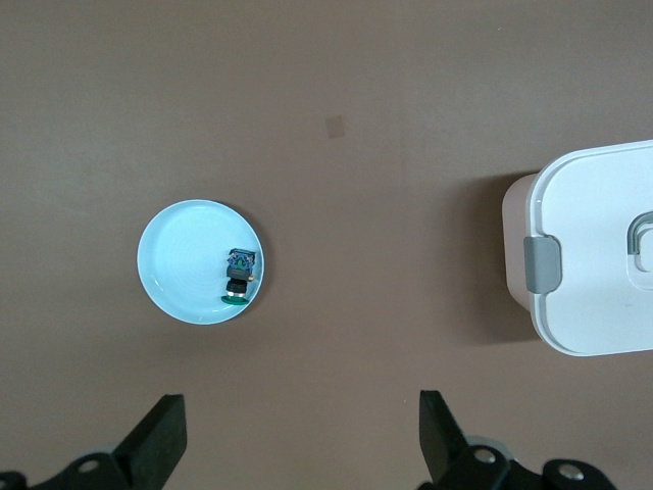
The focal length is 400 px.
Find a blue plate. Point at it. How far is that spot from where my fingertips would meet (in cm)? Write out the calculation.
Where the fingertips would meet: at (304, 399), depth ~ 16.4 cm
Blue plate: at (173, 261), depth ~ 58.8 cm
Ahead = object depth - fingertip depth = 58.8 - 16.4 = 42.4 cm
Right of the fingertips ~ -22.2 cm
Down from the fingertips ~ -4.4 cm
Total distance = sqrt(ahead**2 + right**2 + down**2) = sqrt(42.4**2 + (-22.2)**2 + (-4.4)**2) = 48.1 cm
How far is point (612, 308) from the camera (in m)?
0.443
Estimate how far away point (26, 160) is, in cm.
57.0
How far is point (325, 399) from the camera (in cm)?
62.1
